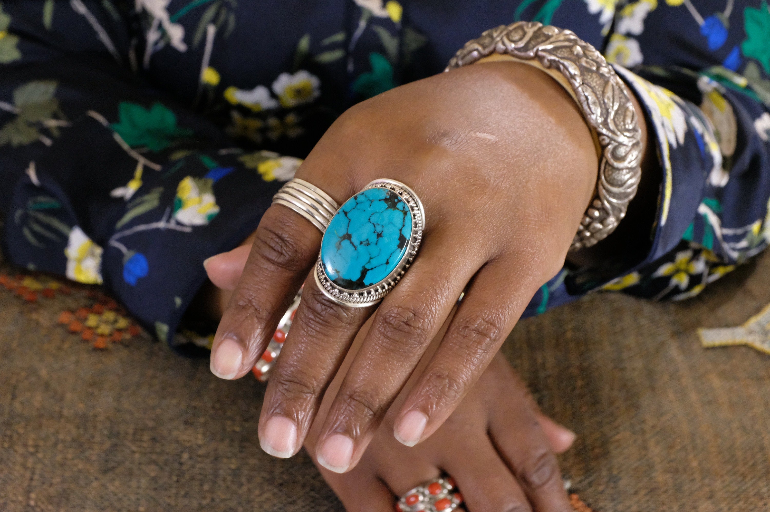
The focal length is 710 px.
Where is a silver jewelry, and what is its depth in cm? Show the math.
Pixel: (592, 103)
Opposite edges: (526, 21), (631, 199)
Span in the image = √((631 − 526)² + (199 − 21)²) = 207 px
Actual span ≈ 6.5 cm
Distance = focal length × actual span / span in the image = 710 × 6.5 / 207 = 22.3 cm
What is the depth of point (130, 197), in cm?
26.5
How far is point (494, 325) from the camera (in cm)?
18.6
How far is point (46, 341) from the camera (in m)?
0.265
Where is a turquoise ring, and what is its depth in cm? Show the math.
Pixel: (370, 244)
Opposite edges: (335, 301), (406, 185)
Span in the image = √((406 − 335)² + (301 − 185)²) = 136 px
Actual span ≈ 3.5 cm
Distance = focal length × actual span / span in the image = 710 × 3.5 / 136 = 18.3 cm
